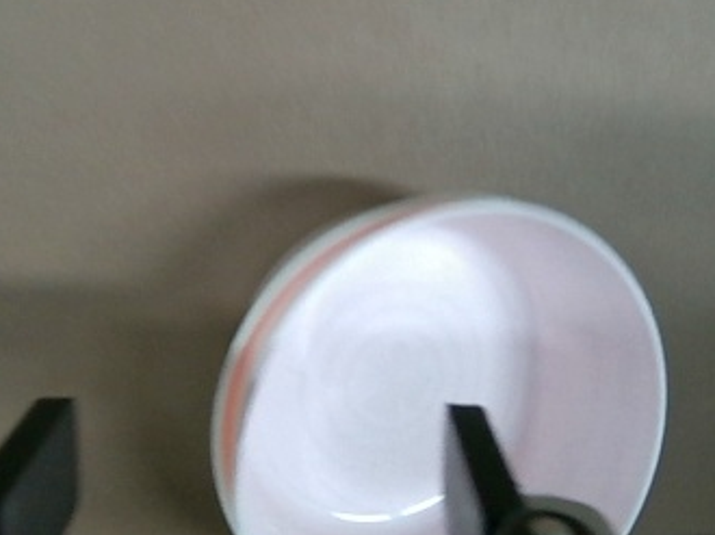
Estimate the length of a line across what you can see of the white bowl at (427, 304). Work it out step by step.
Actual size ≈ 11.2 cm
Edge pixels: (230, 520), (640, 293)
Size in pixels = √((640 − 230)² + (520 − 293)²) = 469 px
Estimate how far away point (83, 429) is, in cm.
22.8
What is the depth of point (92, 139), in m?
0.22
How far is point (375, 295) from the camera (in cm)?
22.3
